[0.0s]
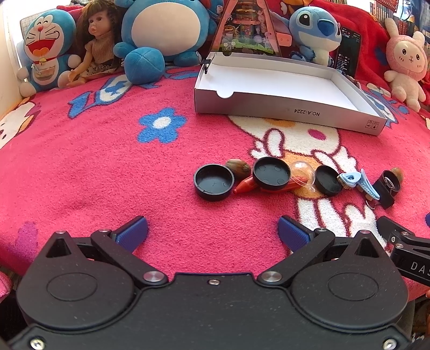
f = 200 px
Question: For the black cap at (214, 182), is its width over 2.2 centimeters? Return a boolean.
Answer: True

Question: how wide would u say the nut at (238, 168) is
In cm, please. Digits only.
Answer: 1.6

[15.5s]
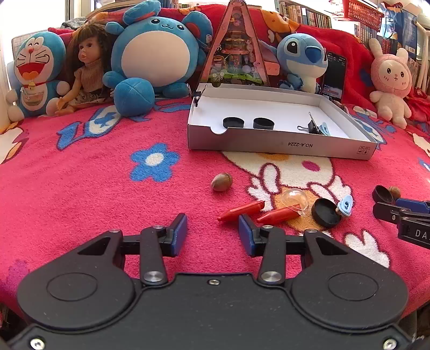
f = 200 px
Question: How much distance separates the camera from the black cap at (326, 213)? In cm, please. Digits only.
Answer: 17.6

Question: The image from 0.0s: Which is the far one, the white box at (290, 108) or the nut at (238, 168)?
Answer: white box

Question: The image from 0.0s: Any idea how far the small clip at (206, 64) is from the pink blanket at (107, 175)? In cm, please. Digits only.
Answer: 26.0

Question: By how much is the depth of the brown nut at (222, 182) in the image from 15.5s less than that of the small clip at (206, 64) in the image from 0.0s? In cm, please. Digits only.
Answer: 13.0

